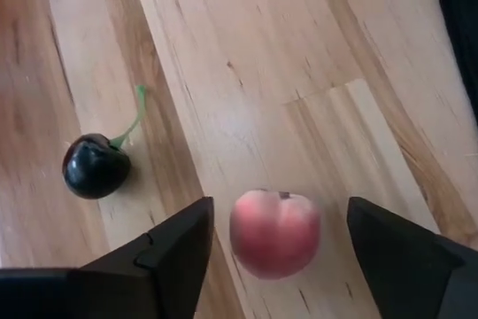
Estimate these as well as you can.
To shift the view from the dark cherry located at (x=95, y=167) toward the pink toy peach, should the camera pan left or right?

Right

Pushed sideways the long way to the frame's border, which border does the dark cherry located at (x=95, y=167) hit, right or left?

Right

